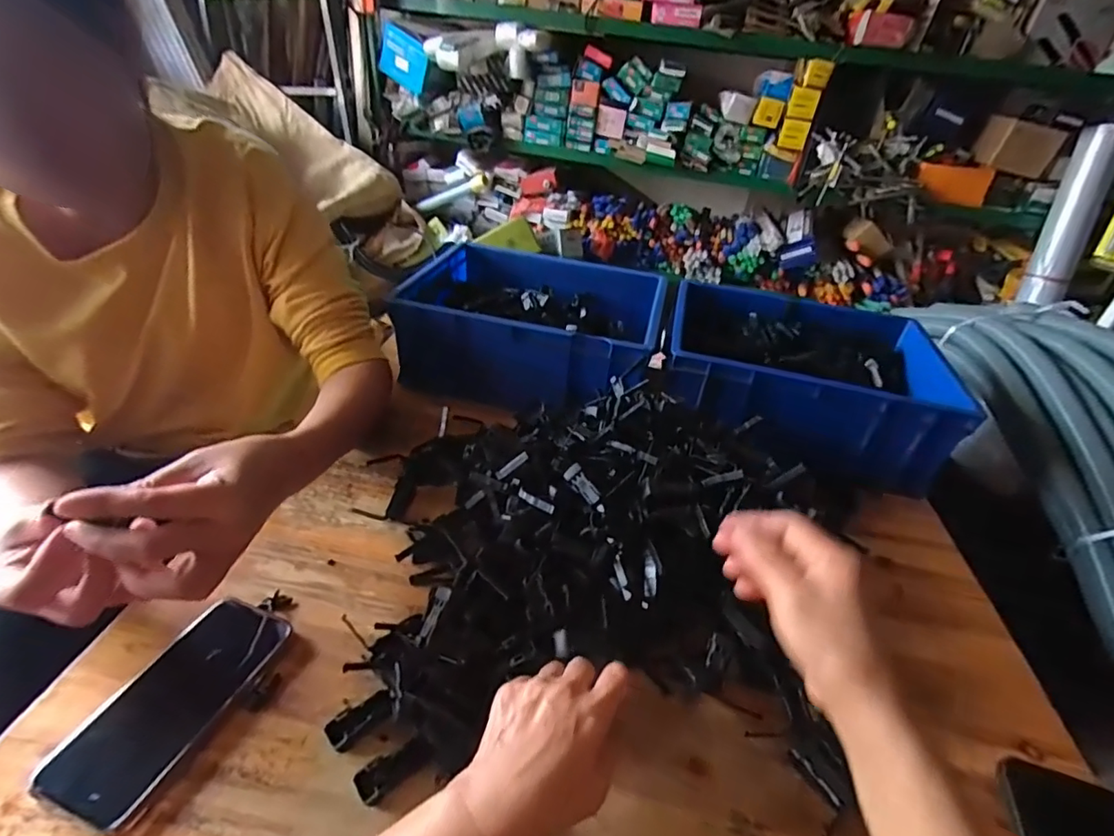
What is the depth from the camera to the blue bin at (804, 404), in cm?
72.3
